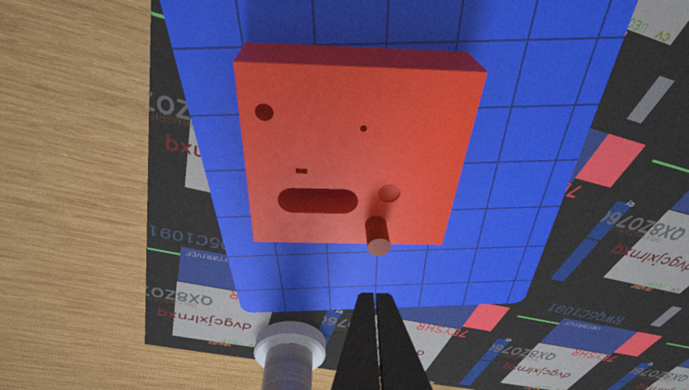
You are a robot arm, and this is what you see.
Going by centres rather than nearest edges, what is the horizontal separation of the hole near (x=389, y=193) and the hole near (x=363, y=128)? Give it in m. 0.063 metres
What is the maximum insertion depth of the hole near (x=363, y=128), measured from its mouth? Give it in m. 0.008 metres
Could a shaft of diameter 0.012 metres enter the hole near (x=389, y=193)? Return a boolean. True
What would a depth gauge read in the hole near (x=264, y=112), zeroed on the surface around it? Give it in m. 0.013 metres
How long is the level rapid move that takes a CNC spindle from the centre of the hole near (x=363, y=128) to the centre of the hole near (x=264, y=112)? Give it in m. 0.071 metres
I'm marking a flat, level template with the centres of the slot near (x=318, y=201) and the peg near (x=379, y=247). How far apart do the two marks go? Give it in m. 0.055 metres
